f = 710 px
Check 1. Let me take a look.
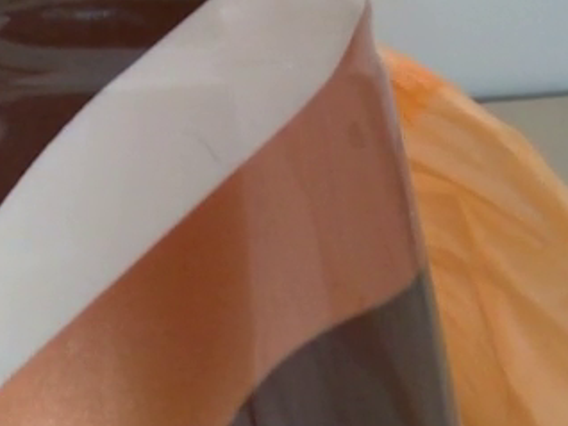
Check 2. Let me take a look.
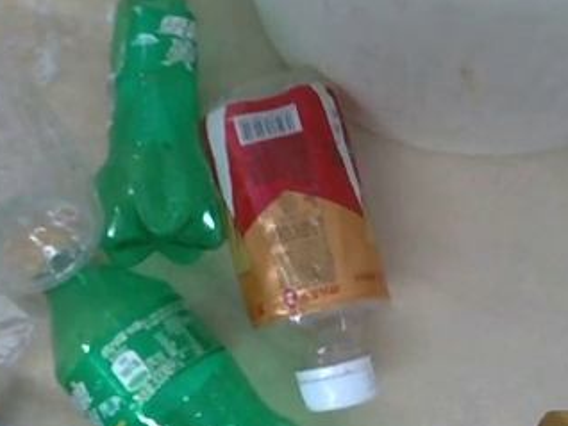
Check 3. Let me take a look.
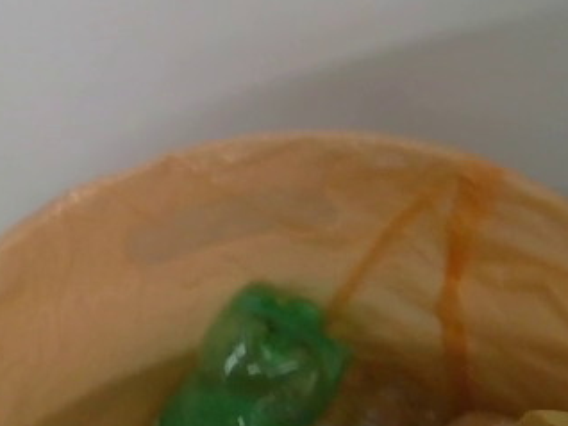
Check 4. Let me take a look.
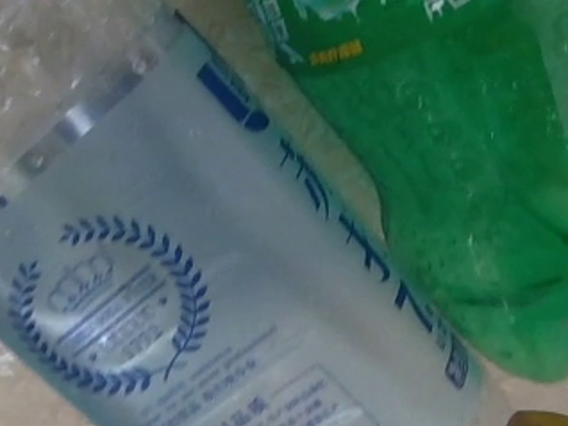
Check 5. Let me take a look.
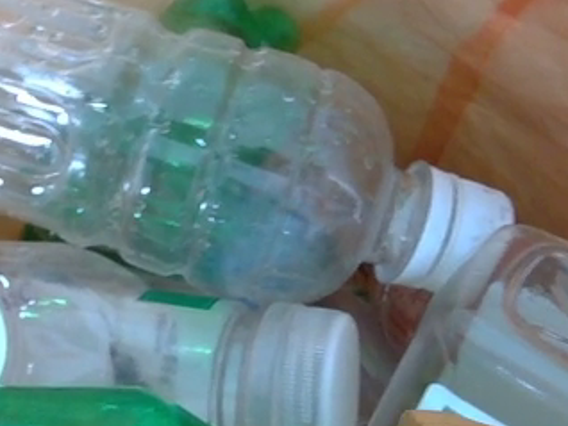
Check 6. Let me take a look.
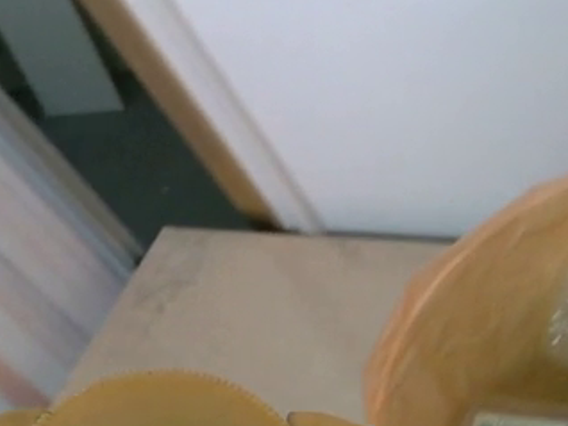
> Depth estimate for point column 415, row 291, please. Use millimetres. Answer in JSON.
{"result_mm": 331}
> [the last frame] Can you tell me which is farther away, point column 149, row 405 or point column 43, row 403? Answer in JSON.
{"result": "point column 43, row 403"}
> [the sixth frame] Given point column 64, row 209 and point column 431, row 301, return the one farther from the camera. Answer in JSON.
{"result": "point column 64, row 209"}
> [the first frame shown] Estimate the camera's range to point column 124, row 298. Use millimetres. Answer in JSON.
{"result_mm": 55}
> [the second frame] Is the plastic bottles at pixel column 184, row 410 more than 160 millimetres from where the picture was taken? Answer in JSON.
{"result": true}
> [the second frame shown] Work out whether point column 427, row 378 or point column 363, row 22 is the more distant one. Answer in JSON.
{"result": "point column 427, row 378"}
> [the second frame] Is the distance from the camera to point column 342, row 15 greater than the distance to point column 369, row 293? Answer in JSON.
{"result": false}
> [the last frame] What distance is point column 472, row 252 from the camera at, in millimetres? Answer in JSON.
{"result_mm": 340}
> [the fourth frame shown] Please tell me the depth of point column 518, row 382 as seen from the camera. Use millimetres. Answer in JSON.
{"result_mm": 187}
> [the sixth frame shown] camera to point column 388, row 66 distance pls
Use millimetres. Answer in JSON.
{"result_mm": 633}
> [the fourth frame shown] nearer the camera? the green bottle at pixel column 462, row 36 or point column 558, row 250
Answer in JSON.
{"result": "green bottle at pixel column 462, row 36"}
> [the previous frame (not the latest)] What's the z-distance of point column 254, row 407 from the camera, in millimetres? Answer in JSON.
{"result_mm": 147}
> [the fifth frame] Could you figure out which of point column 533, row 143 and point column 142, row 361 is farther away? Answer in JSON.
{"result": "point column 533, row 143"}
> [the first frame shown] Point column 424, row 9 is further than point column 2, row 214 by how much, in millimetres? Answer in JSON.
{"result_mm": 420}
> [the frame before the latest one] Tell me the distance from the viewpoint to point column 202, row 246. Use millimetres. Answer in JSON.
{"result_mm": 159}
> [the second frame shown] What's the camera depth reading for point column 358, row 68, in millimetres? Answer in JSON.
{"result_mm": 266}
